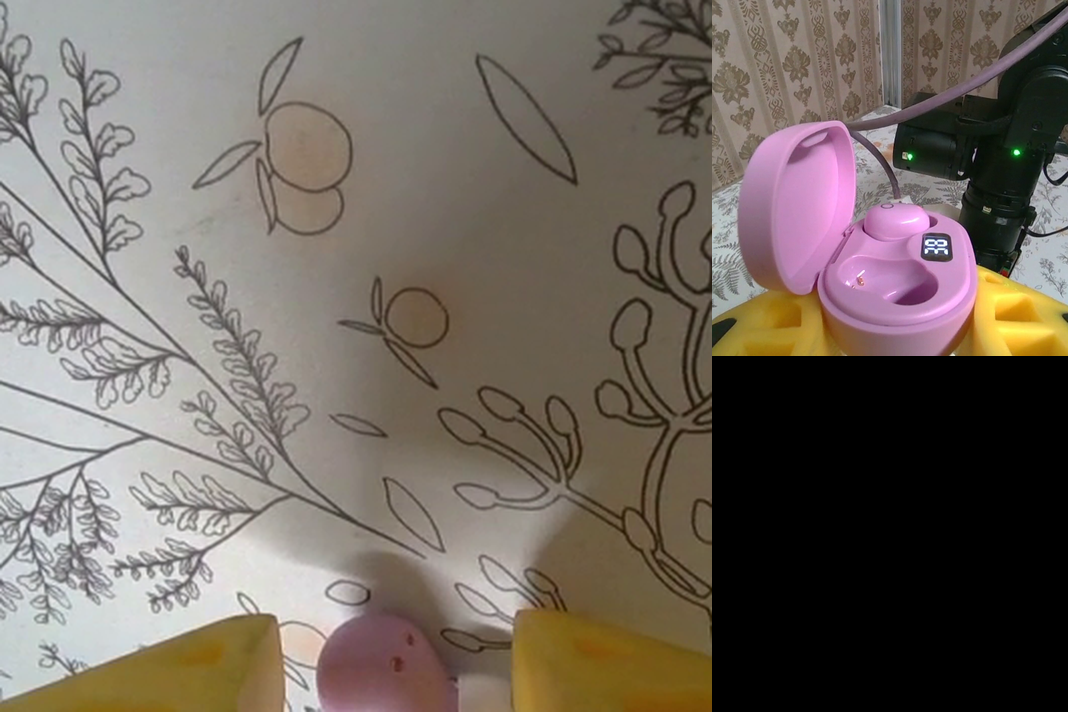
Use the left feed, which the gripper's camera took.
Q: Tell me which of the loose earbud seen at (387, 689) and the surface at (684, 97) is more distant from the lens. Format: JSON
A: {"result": "loose earbud seen at (387, 689)"}
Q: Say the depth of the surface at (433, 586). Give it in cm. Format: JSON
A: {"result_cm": 9.8}
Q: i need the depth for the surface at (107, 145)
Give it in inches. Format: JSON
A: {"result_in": 3.4}
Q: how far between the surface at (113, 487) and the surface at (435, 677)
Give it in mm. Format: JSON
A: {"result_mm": 50}
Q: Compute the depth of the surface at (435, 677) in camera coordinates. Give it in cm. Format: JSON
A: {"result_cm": 9.8}
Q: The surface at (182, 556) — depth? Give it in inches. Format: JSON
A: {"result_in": 4.4}
